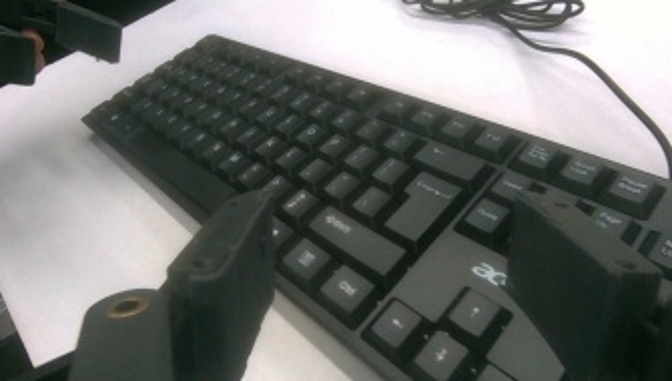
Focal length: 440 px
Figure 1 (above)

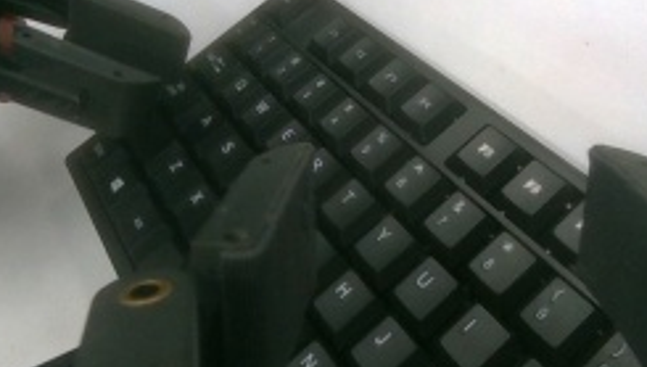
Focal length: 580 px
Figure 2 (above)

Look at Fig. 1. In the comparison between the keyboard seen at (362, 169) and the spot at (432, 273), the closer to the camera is the spot at (432, 273).
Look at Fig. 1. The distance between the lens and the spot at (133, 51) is forty-four centimetres.
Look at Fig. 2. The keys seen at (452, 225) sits sixteen centimetres from the camera.
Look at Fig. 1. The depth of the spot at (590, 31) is twenty-eight centimetres.
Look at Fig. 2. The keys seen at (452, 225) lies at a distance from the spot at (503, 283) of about two centimetres.
